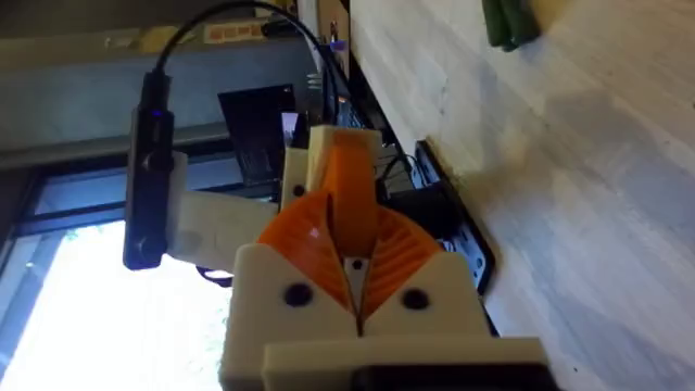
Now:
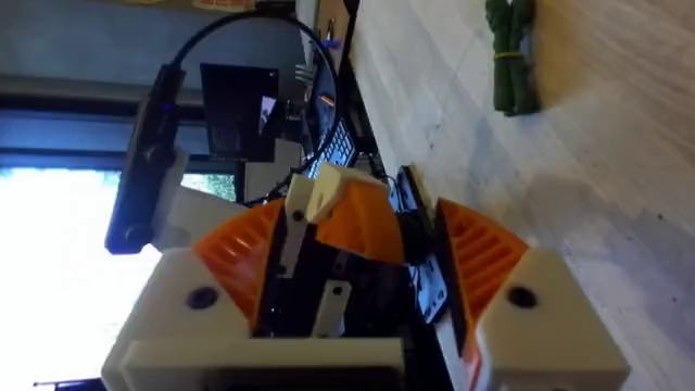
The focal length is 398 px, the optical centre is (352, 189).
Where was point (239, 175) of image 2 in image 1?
[276, 196]
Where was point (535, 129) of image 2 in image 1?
[540, 55]
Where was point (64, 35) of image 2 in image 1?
[95, 96]
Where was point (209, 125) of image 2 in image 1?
[237, 152]
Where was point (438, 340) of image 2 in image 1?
[488, 313]
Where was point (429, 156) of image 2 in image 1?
[441, 123]
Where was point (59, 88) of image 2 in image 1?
[99, 146]
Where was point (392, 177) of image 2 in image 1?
[411, 155]
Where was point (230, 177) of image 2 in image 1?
[268, 198]
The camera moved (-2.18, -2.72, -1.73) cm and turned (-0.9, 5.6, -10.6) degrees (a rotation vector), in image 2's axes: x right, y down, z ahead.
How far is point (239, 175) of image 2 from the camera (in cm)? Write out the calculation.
In image 1: (276, 196)
Lens distortion: small
Without the rotation = (276, 196) rotated by (0.9, -5.6, 10.6) degrees = (236, 172)
Parallax in x = 236 - 239 = -3 px, too small to triangulate
Depth by eye ≈ 340.2 cm
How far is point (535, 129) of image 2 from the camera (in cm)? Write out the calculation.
In image 1: (540, 55)
Lens distortion: small
Without the rotation = (540, 55) rotated by (0.9, -5.6, 10.6) degrees = (516, 86)
Parallax in y = 86 - 129 = -43 px
Pixels from centre = 86 - 189 = -103 px
Depth = (focal length × move down - pixels from centre × move ahead) / parallax = (398 × (-2.72) - (-103) × (-1.73)) / (-43) = (-1082.56 - 178.19) / (-43) = -1260.75 / (-43) = 29.3 cm
